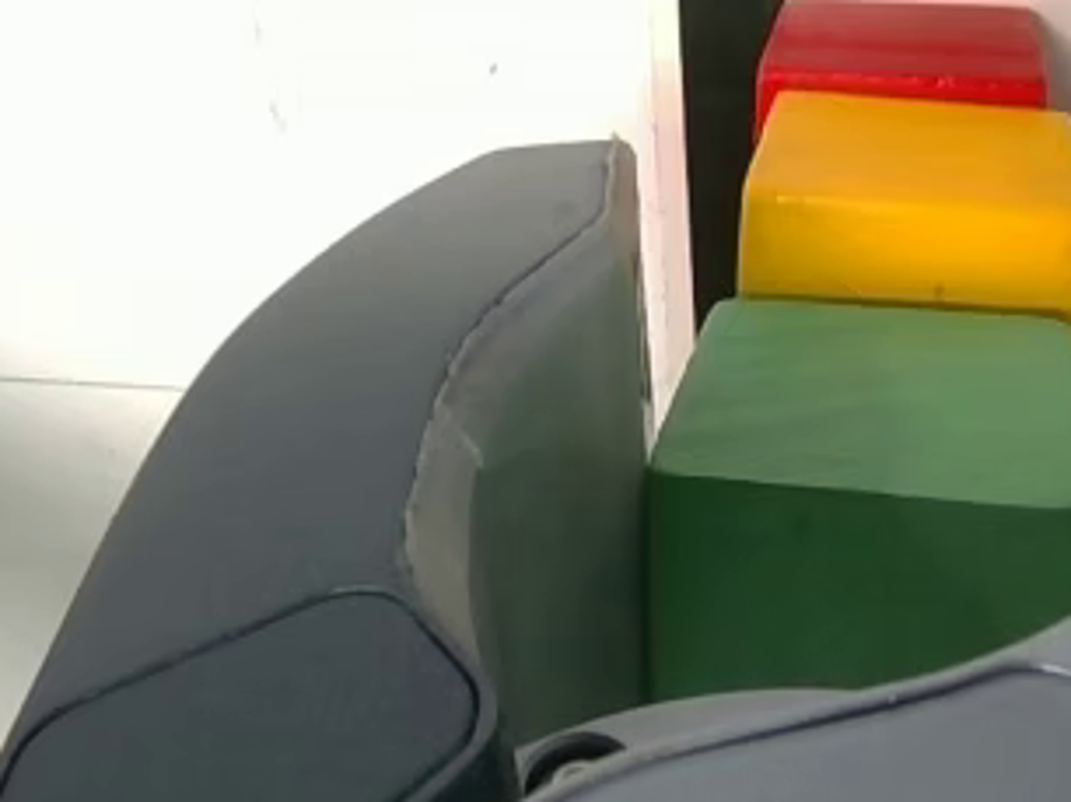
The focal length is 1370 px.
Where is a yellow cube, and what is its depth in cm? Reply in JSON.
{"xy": [915, 197], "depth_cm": 15.8}
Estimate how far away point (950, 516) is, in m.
0.119
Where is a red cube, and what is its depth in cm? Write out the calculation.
Position in the image: (908, 54)
Edges: (760, 65), (1043, 45)
Apparent span = sqrt((1043 - 760)^2 + (65 - 45)^2) = 284 px
Real span: about 4.3 cm
Depth = focal length * real span / apparent span = 1370 * 4.3 / 284 = 20.7 cm
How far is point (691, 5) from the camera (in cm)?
23.2
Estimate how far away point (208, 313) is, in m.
0.279
